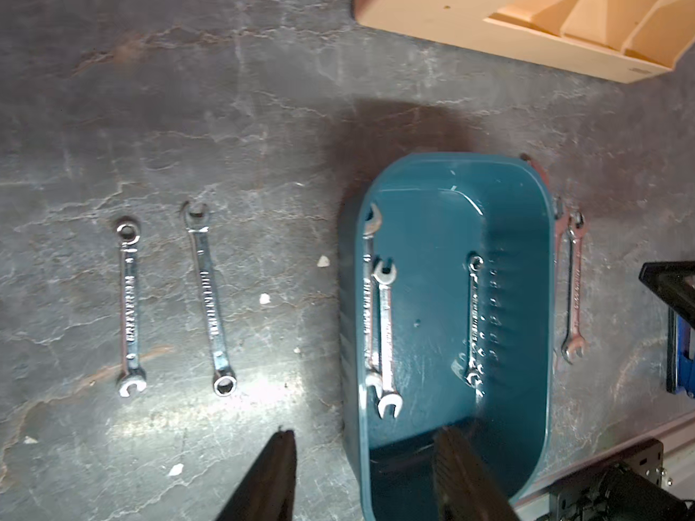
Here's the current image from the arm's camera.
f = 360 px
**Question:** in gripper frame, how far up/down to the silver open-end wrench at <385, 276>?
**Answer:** 62 mm down

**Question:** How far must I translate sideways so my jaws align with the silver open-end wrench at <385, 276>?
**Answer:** 15 mm to the right

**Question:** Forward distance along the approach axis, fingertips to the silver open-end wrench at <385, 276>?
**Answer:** 181 mm

